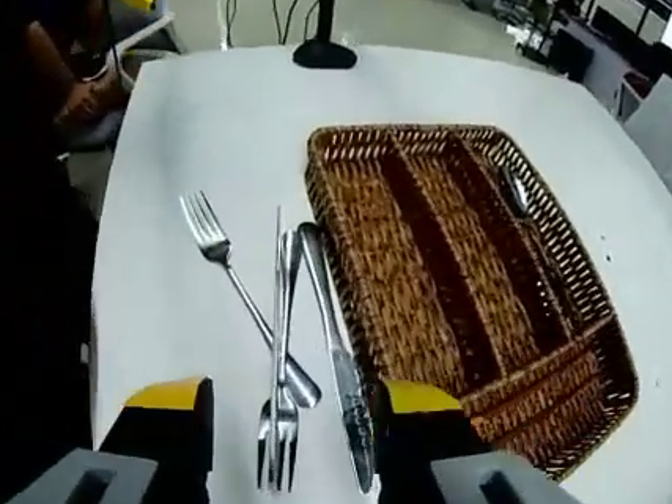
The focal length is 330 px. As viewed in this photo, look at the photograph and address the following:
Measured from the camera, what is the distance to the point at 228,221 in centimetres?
28.8

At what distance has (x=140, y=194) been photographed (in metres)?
0.288

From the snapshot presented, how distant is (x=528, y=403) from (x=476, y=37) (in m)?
4.145

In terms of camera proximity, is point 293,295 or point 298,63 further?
point 298,63

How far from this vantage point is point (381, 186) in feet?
1.088

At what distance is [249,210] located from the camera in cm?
29.8

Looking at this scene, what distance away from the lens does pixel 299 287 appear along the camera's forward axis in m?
0.265

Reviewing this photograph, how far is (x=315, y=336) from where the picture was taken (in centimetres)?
24.6

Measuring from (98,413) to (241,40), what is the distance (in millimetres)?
2605

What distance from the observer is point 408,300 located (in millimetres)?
269

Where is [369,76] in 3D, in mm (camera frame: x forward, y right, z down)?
(467, 59, -271)

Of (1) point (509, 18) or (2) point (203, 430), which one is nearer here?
(2) point (203, 430)

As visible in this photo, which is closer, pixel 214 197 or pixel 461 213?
pixel 214 197

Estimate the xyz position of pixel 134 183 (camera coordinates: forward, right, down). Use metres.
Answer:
(0.294, -0.207, -0.071)

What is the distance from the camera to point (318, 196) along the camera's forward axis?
287 mm

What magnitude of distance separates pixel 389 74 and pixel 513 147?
244 millimetres

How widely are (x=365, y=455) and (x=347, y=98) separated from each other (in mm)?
413
